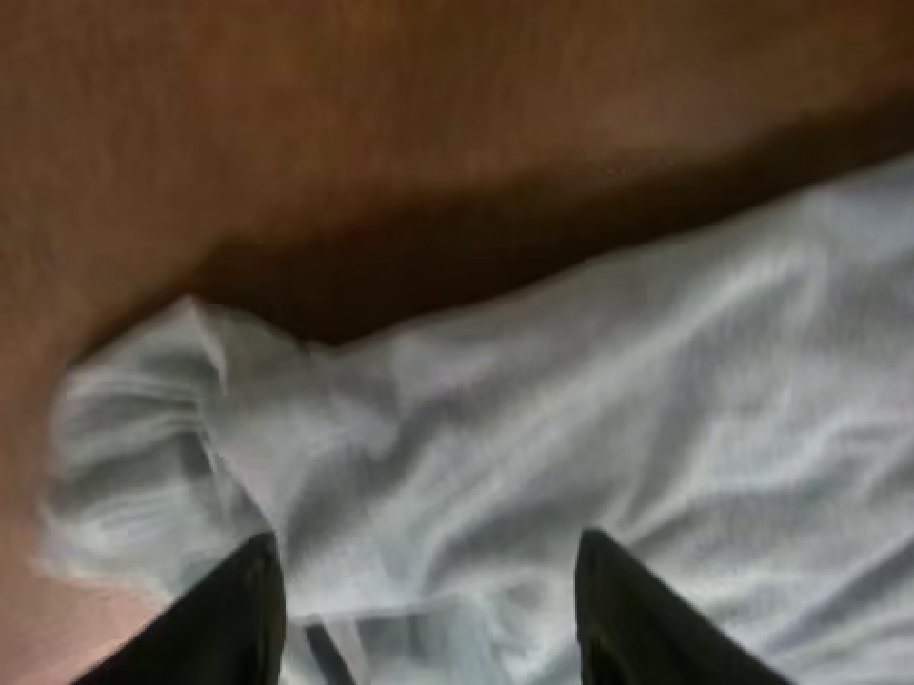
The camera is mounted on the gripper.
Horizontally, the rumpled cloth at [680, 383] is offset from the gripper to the right.
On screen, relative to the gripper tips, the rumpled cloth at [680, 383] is higher.
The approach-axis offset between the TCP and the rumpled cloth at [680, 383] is 0.061 m.
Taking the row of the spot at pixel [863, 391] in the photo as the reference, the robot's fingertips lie below it.
